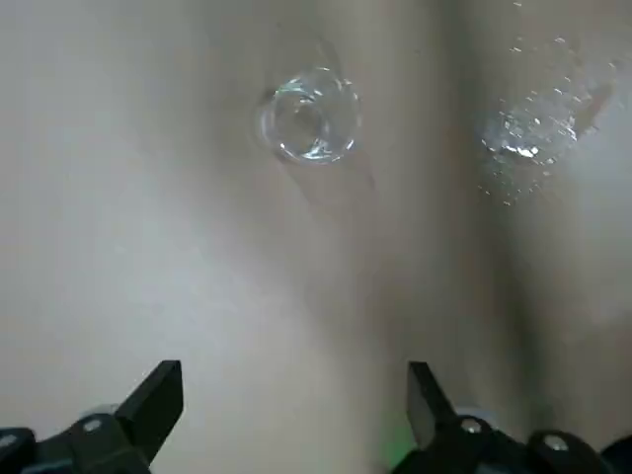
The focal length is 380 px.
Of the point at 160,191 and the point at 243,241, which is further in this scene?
the point at 243,241

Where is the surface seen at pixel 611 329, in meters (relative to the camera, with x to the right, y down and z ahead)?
(0.561, 0.166, 0.724)

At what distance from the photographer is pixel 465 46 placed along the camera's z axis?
527 mm

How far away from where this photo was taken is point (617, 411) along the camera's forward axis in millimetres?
780

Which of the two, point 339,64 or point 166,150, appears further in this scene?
point 339,64

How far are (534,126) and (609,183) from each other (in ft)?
0.625

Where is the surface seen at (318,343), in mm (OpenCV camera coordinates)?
(1, 149, 567)

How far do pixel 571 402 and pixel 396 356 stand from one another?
1.349 feet

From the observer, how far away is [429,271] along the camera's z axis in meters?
0.591

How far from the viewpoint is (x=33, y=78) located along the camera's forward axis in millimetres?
406

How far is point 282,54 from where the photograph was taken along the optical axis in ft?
1.535

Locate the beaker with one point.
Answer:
(308, 117)

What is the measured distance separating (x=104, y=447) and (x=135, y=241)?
1.379 ft

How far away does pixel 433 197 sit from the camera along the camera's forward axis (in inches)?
22.27

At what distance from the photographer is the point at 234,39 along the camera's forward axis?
1.477 ft

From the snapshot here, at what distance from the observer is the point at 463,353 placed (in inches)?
25.40

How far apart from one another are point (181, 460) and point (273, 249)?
33.7cm

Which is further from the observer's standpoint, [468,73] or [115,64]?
[468,73]
